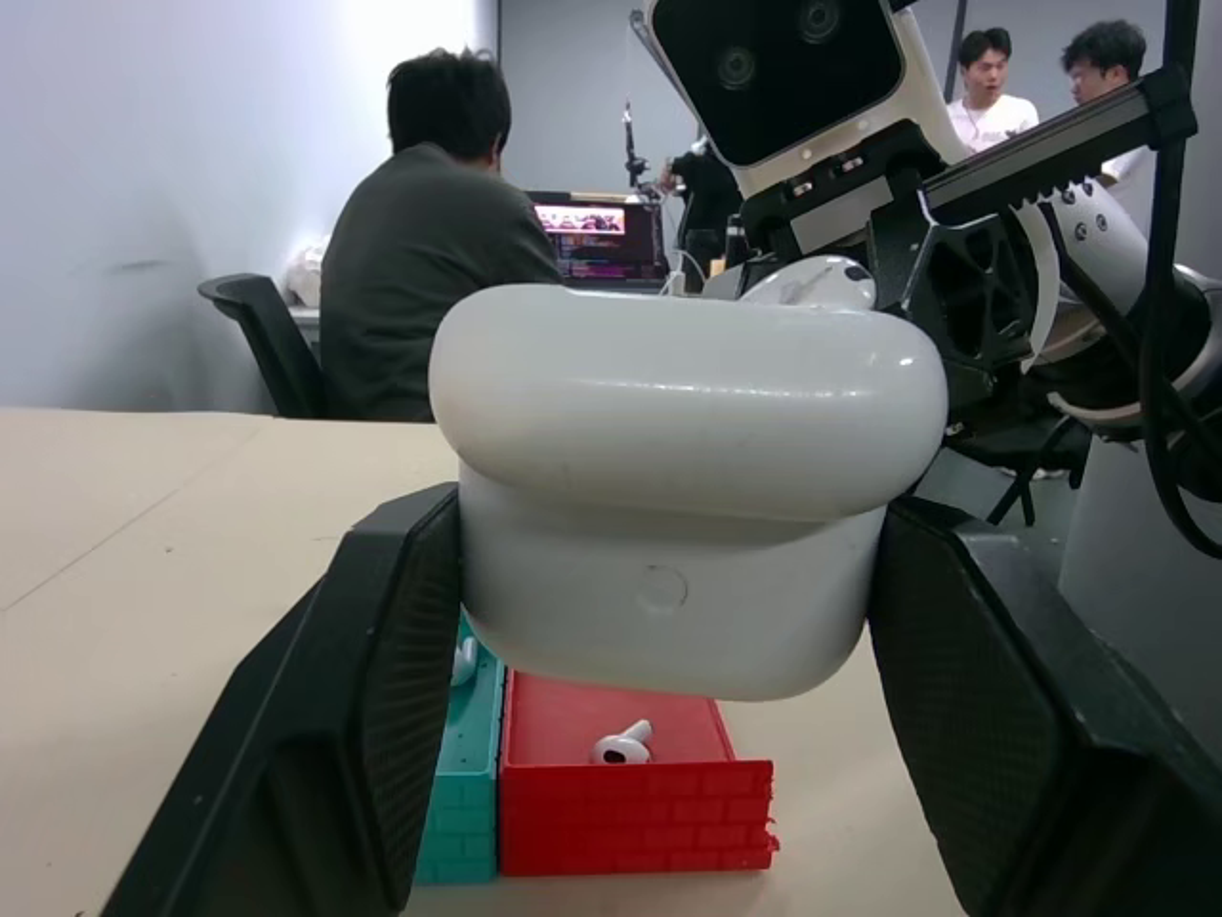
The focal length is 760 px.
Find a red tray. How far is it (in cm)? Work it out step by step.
Location: (680, 812)
Opposite edges: (501, 774), (772, 774)
Apparent span = 772 - 501 = 271 px
Real span ≈ 7.5 cm
Depth = focal length · real span / apparent span = 760 · 7.5 / 271 = 21.0 cm
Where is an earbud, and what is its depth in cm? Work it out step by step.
Location: (617, 749)
Opposite edges: (598, 742), (646, 742)
Apparent span = 646 - 598 = 48 px
Real span ≈ 1.5 cm
Depth = focal length · real span / apparent span = 760 · 1.5 / 48 = 23.8 cm
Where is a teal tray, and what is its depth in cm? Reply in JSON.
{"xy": [461, 830], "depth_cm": 20.3}
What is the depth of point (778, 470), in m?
0.076
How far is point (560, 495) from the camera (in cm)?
8.3
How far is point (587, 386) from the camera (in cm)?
7.6
